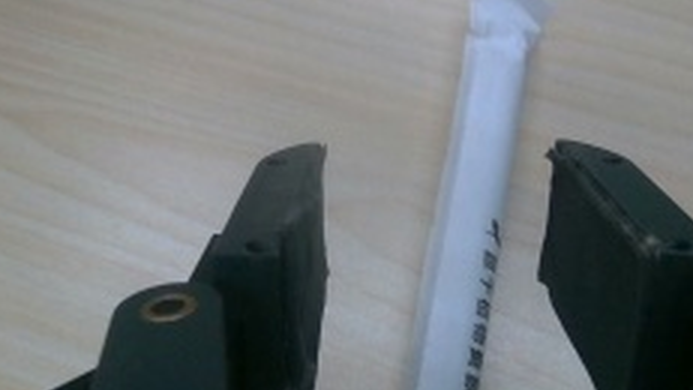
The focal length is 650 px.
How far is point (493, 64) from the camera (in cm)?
18.4
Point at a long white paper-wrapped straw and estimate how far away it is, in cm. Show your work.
Pixel: (478, 223)
Endpoints: (431, 240), (499, 252)
Span in pixels = √((499 - 431)² + (252 - 240)²) = 69 px
Real span ≈ 1.6 cm
Distance from the camera = focal length · real span / span in pixels = 650 · 1.6 / 69 = 15.1 cm
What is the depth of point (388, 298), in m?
0.160
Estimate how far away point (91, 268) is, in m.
0.160
